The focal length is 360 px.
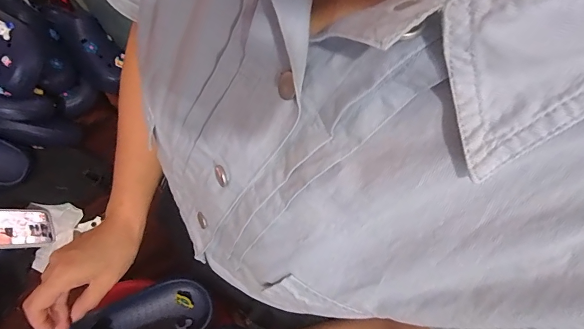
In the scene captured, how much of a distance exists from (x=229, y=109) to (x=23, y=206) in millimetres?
740

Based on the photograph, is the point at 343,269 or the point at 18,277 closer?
the point at 343,269

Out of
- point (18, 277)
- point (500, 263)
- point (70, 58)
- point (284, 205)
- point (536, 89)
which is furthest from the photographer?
point (70, 58)

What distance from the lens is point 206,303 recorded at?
17.91 inches

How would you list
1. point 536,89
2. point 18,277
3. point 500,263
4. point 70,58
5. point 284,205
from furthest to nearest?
point 70,58, point 18,277, point 284,205, point 500,263, point 536,89

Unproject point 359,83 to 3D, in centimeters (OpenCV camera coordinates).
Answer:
(2.8, -3.5, 16.0)

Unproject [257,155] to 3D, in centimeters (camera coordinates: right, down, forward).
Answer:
(-2.1, -0.5, 21.4)

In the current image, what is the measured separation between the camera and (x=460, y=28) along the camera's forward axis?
0.122 metres

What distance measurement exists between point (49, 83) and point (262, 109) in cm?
77.6

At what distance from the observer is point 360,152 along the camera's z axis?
18.2 cm

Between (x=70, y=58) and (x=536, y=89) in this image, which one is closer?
(x=536, y=89)

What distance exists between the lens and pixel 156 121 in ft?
0.862

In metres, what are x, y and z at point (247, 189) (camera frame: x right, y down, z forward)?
(-0.028, 0.016, 0.226)

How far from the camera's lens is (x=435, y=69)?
0.462ft

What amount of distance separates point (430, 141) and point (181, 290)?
1.321ft

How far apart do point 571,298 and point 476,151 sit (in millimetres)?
74

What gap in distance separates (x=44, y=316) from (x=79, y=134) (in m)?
0.635

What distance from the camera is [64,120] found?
810 millimetres

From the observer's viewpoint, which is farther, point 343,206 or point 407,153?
point 343,206

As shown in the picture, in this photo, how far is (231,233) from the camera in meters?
0.255

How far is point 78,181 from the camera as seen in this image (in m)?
0.762

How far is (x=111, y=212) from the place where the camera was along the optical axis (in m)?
0.392

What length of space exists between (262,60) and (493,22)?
0.109 m
